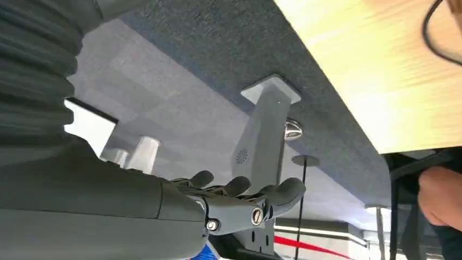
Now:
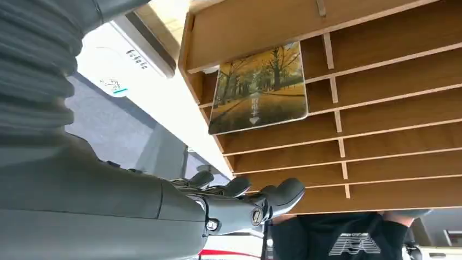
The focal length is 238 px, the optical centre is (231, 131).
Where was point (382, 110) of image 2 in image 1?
out of view
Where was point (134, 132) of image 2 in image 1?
[232, 120]
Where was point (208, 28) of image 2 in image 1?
out of view
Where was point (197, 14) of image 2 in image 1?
out of view
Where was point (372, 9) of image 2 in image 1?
out of view
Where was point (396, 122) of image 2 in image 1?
out of view
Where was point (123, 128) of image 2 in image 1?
[222, 115]
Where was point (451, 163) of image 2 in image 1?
out of view
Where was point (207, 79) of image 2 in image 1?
out of view
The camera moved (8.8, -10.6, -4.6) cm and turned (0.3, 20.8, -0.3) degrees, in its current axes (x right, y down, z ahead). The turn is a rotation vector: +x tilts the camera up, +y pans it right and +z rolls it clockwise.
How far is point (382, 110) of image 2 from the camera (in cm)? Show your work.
Same point in image 1: out of view, so can't triangulate
Depth by eye ≈ 17.3 cm
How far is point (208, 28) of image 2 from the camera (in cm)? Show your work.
Same point in image 1: out of view, so can't triangulate
Depth by eye ≈ 18.7 cm
